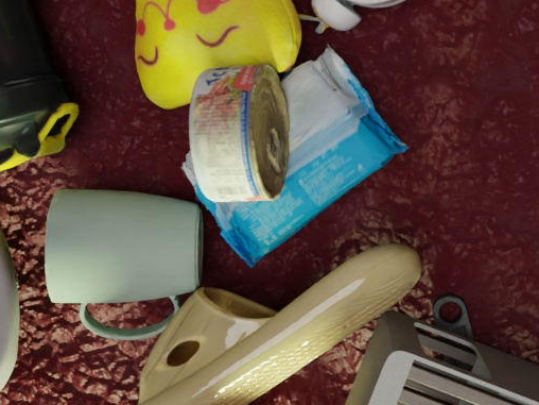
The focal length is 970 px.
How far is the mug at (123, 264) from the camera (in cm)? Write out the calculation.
Endpoints: (44, 265), (201, 264)
Actual size ≈ 11.4 cm
Apparent size = sqrt((201 - 44)^2 + (265 - 264)^2) = 157 px
Distance = focal length * actual size / apparent size = 970 * 11.4 / 157 = 70.4 cm
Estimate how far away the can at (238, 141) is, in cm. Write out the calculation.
Endpoints: (238, 66), (238, 202)
Actual size ≈ 8.5 cm
Apparent size = 202 - 66 = 136 px
Distance = focal length * actual size / apparent size = 970 * 8.5 / 136 = 60.6 cm
